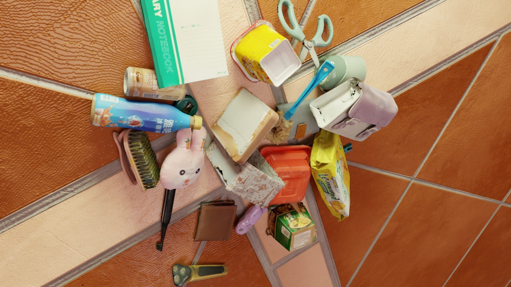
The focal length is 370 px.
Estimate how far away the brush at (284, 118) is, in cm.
86.9
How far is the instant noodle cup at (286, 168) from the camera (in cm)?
99.6
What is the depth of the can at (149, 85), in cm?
74.2
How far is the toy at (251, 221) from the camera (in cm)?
103.8
